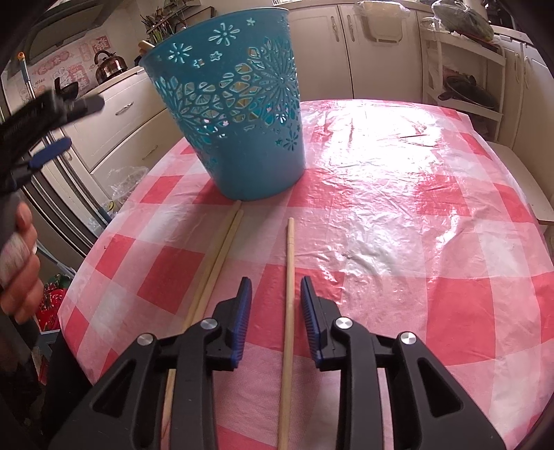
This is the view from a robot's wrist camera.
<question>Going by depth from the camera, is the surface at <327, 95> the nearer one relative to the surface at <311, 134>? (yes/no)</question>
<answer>no</answer>
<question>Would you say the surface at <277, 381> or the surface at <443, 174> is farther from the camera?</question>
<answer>the surface at <443, 174></answer>
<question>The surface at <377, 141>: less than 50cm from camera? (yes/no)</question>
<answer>yes</answer>
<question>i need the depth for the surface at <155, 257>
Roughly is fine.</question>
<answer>about 18cm</answer>
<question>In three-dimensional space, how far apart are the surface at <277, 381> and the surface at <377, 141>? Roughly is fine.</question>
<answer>about 26cm</answer>
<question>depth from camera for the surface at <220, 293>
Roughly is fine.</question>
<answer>about 14cm</answer>
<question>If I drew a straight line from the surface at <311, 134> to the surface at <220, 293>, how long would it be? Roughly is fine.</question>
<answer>about 22cm</answer>
